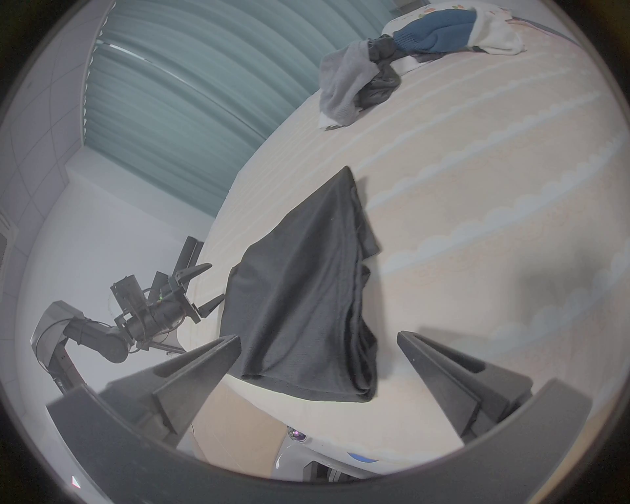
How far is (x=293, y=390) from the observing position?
139mm

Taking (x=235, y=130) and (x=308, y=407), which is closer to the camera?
(x=308, y=407)

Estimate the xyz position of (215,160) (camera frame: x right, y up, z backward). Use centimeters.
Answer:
(-109.2, 101.5, -157.6)

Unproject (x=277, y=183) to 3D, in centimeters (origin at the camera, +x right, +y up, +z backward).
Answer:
(-9.6, 18.2, -42.1)

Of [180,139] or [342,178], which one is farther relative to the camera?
[180,139]

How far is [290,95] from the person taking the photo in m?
1.075

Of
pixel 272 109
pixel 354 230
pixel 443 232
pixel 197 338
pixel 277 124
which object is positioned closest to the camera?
pixel 443 232

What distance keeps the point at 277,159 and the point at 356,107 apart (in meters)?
0.361

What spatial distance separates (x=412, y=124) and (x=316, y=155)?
0.202 meters

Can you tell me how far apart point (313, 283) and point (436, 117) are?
251 millimetres

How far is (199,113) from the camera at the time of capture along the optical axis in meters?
1.097

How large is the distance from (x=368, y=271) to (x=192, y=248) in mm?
2676

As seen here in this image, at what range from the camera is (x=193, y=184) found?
5.945 ft

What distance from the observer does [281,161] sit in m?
0.505

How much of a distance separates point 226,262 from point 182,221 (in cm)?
235.9

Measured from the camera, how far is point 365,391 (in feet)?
0.319

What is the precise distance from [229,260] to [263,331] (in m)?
0.344

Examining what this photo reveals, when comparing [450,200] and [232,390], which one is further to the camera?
[232,390]

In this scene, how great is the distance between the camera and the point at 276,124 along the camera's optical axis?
4.219ft

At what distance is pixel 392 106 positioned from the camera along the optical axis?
0.218 metres

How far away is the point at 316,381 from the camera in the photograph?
114 millimetres

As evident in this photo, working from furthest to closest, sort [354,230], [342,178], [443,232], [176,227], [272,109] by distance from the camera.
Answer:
[176,227] > [272,109] > [342,178] > [354,230] > [443,232]

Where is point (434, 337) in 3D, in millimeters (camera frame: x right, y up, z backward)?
(78, -55, -90)
